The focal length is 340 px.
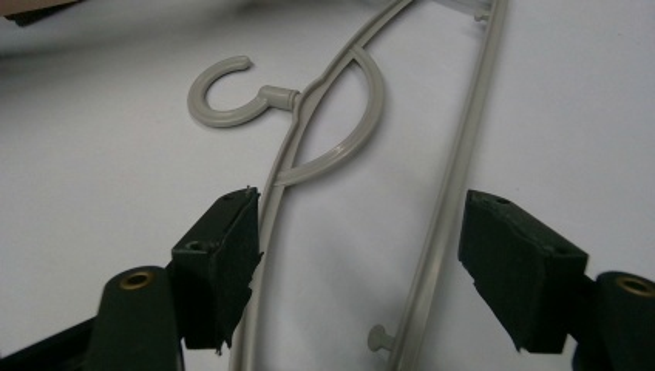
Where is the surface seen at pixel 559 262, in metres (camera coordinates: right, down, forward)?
(0.046, 0.015, 0.066)

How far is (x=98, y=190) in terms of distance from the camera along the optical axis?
0.206 metres

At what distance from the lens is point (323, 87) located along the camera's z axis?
0.753 feet

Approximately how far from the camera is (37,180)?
0.214 metres

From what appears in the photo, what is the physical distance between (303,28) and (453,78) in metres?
0.125

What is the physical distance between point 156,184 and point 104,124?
74 millimetres

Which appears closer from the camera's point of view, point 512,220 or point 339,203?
point 512,220

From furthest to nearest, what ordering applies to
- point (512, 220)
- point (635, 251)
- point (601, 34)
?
point (601, 34), point (635, 251), point (512, 220)

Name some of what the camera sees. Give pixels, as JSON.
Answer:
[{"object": "hanger", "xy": [325, 132]}]

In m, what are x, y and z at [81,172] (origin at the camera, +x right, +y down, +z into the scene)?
(-0.158, -0.008, 0.214)

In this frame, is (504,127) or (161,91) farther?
(161,91)

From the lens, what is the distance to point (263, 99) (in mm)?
227

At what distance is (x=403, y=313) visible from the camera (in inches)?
6.03

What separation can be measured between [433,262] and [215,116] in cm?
16.3

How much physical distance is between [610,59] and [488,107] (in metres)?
0.096

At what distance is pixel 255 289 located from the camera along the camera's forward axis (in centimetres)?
16.4

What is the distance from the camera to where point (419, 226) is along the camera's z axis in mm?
174

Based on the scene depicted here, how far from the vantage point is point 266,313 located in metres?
0.159
